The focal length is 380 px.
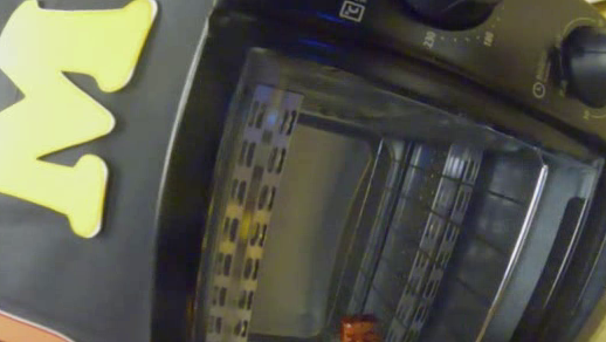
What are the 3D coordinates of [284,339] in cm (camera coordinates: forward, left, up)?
(33.9, 2.3, -18.8)

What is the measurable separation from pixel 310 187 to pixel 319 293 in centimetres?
11.7

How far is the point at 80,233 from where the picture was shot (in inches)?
17.43

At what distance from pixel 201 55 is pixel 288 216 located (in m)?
0.25

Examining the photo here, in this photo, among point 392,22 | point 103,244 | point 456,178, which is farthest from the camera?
point 103,244

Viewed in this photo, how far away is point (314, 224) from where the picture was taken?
0.34 metres

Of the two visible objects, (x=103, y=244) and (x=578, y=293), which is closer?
(x=578, y=293)

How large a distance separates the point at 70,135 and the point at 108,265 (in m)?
0.21

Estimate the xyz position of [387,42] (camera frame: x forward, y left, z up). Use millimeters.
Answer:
(98, -22, 42)

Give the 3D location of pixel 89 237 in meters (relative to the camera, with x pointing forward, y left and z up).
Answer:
(0.443, 0.294, -0.090)

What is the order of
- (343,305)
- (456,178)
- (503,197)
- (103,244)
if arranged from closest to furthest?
1. (503,197)
2. (456,178)
3. (343,305)
4. (103,244)

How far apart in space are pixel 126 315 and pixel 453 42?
52.0 cm

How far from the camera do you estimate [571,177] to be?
0.433 ft

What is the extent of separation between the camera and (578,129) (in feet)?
0.37

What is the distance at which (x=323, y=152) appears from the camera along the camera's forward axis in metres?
0.33

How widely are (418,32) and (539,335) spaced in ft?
0.49

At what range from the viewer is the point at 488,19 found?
0.10 meters

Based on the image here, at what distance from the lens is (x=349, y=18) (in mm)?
95

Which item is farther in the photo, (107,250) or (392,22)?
(107,250)

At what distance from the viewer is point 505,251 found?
153 mm

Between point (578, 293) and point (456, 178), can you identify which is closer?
point (578, 293)

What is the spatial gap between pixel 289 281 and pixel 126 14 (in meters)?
0.46

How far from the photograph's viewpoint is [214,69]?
99mm
